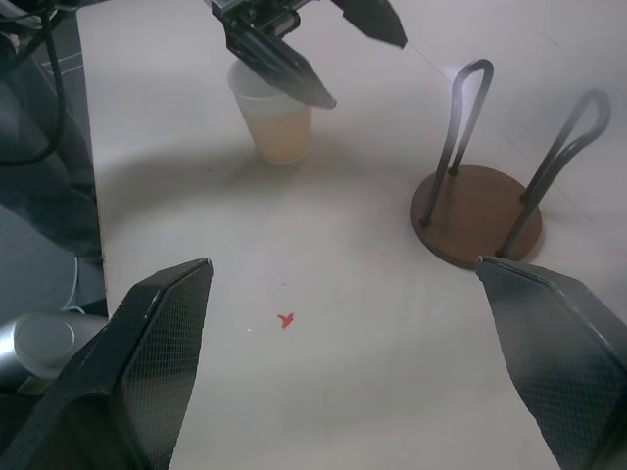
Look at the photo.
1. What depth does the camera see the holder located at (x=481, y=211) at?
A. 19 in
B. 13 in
B. 13 in
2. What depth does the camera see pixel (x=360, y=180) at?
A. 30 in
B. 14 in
B. 14 in
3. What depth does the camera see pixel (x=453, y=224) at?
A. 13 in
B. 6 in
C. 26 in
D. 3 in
A. 13 in
